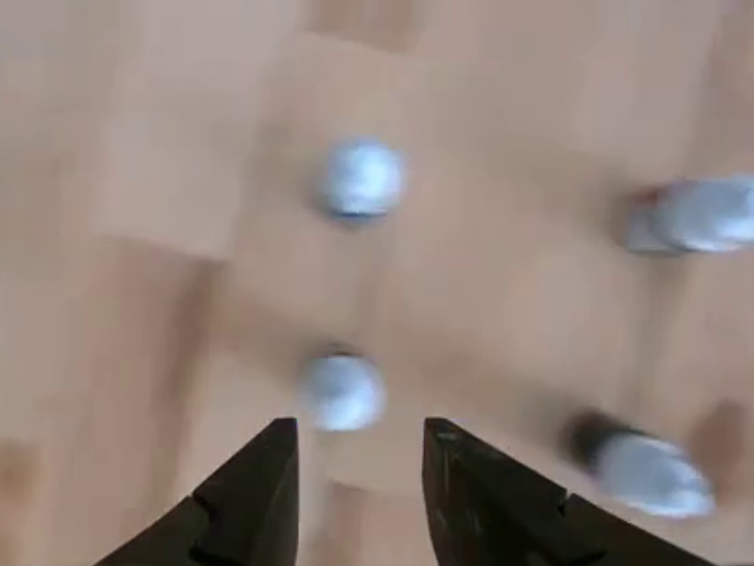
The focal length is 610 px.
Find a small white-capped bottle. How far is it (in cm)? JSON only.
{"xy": [706, 215], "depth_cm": 13.7}
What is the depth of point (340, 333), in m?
0.180
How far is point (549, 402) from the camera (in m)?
0.180
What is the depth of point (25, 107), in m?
0.176
